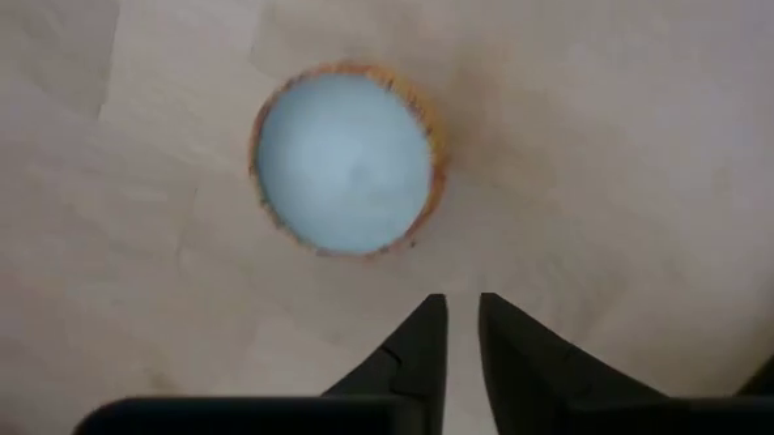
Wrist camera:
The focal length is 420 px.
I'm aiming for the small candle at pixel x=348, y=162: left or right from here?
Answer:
Left
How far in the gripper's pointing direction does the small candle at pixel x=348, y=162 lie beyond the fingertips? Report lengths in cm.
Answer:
Roughly 3.6 centimetres
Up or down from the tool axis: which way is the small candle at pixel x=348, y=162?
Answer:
Up
